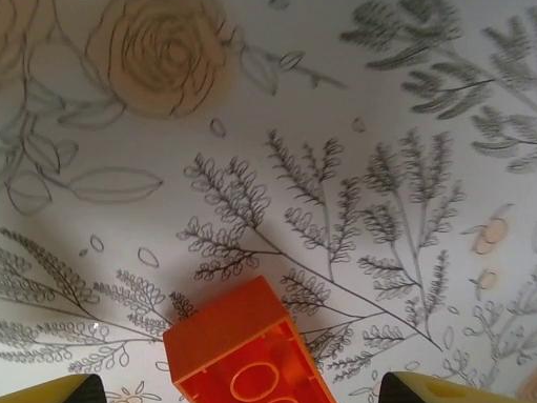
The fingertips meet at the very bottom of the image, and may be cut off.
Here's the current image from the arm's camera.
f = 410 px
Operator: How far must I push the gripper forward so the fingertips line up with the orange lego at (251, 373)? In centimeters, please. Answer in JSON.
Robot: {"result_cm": 1.1}
